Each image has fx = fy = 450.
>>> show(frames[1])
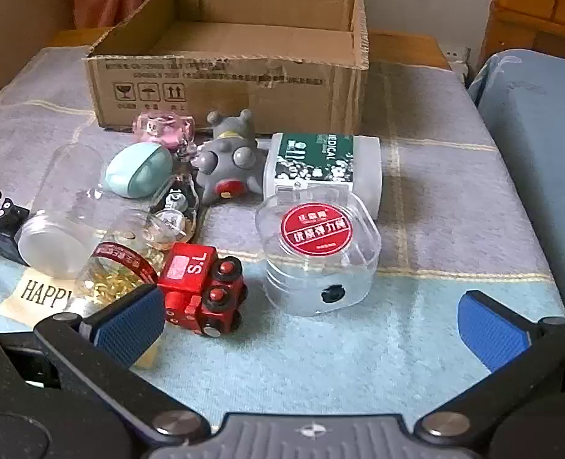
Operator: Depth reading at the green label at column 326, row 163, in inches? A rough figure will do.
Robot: 13
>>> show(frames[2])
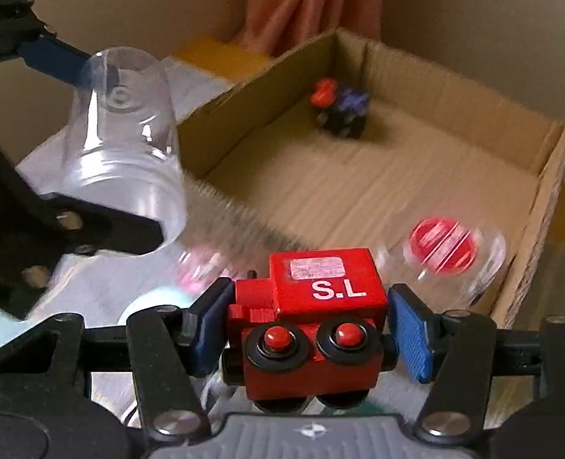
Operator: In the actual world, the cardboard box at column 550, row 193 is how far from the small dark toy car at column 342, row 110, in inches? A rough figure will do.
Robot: 7
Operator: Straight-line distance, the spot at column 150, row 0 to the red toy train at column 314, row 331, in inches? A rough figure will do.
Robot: 27
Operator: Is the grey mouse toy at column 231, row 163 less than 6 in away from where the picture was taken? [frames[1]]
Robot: no
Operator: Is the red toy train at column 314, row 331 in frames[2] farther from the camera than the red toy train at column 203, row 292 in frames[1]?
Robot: no
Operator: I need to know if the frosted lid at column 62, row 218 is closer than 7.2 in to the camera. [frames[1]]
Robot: no
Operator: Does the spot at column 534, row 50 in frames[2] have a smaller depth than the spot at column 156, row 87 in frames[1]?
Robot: no
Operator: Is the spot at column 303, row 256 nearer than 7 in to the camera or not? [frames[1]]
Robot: no
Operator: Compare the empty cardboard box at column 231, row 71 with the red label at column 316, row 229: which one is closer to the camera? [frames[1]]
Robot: red label
